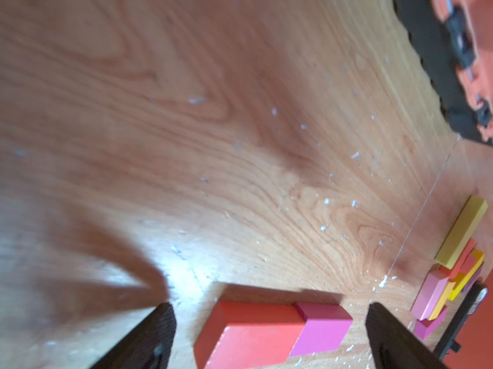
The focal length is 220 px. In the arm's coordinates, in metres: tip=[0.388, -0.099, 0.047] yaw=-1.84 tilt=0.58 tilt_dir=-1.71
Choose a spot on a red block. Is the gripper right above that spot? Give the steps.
Red block: pixel (249, 335)
Spot straight below the gripper: (240, 272)
Offset right in the picture: about -0.004 m
Offset up in the picture: about -0.028 m
Picture right, in the arm's axes = (cos(yaw), sin(yaw)) = (cos(-1.84), sin(-1.84)) = (-0.266, -0.964)
Picture up, in the arm's axes = (-sin(yaw), cos(yaw)) = (0.964, -0.266)
Move = offset right * picture right + offset up * picture up = -0.004 * (-0.266, -0.964) + (-0.028) * (0.964, -0.266) = (-0.026, 0.011) m
Target = tip + move = (0.388, -0.099) + (-0.026, 0.011) = (0.362, -0.088) m
Distance to move = sqrt((-0.026)^2 + 0.011^2) = 0.028 m
Lined up (within 0.02 m)? 0.028 >= 0.02, so no
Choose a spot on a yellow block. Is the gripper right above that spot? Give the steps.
Yellow block: pixel (476, 207)
Spot straight below the gripper: (240, 272)
Offset right in the picture: about 0.300 m
Offset up in the picture: about -0.040 m (measured in the arm's xy plane; from this camera angle, the point appears above the landing spot)
Picture right, in the arm's axes = (cos(yaw), sin(yaw)) = (cos(-1.84), sin(-1.84)) = (-0.266, -0.964)
Picture up, in the arm's axes = (-sin(yaw), cos(yaw)) = (0.964, -0.266)
Move = offset right * picture right + offset up * picture up = 0.300 * (-0.266, -0.964) + (-0.040) * (0.964, -0.266) = (-0.118, -0.279) m
Target = tip + move = (0.388, -0.099) + (-0.118, -0.279) = (0.270, -0.378) m
Distance to move = sqrt((-0.118)^2 + (-0.279)^2) = 0.303 m
Lined up (within 0.02 m)? 0.303 >= 0.02, so no
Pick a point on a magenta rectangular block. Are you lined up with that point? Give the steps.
Magenta rectangular block: pixel (434, 283)
Spot straight below the gripper: (240, 272)
Offset right in the picture: about 0.253 m
Offset up in the picture: about -0.128 m
Picture right, in the arm's axes = (cos(yaw), sin(yaw)) = (cos(-1.84), sin(-1.84)) = (-0.266, -0.964)
Picture up, in the arm's axes = (-sin(yaw), cos(yaw)) = (0.964, -0.266)
Move = offset right * picture right + offset up * picture up = 0.253 * (-0.266, -0.964) + (-0.128) * (0.964, -0.266) = (-0.191, -0.210) m
Target = tip + move = (0.388, -0.099) + (-0.191, -0.210) = (0.197, -0.309) m
Distance to move = sqrt((-0.191)^2 + (-0.210)^2) = 0.284 m
Lined up (within 0.02 m)? 0.284 >= 0.02, so no
